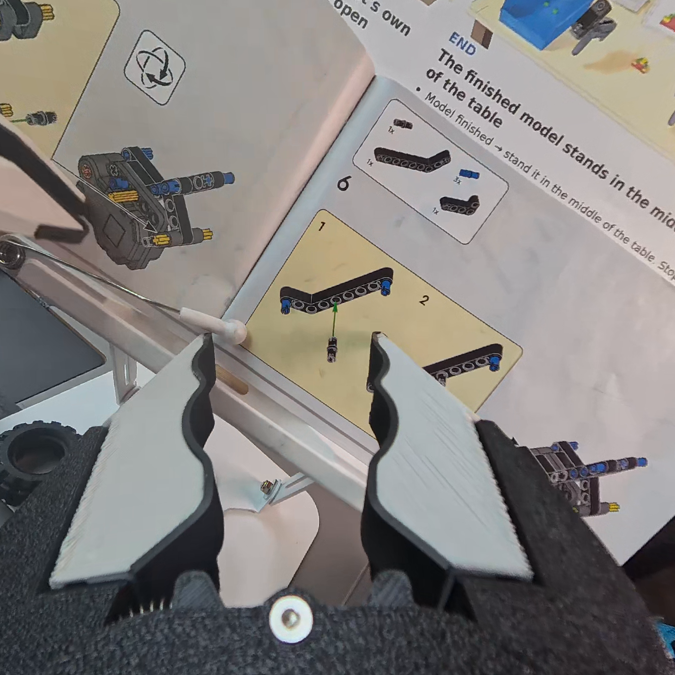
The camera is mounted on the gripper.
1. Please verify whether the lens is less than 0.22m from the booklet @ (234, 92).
yep
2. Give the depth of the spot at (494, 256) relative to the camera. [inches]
5.9in
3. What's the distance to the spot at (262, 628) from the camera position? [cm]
4.6cm
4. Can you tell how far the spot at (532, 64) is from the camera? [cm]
15.8cm
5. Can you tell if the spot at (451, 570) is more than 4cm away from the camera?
yep
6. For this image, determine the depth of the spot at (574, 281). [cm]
15.0cm
